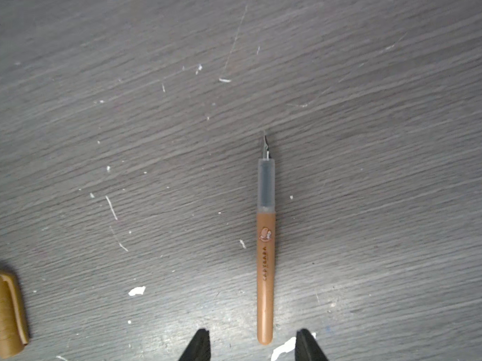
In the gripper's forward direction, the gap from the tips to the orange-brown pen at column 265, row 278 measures forty-eight millimetres.
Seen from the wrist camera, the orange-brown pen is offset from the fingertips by nine millimetres right.
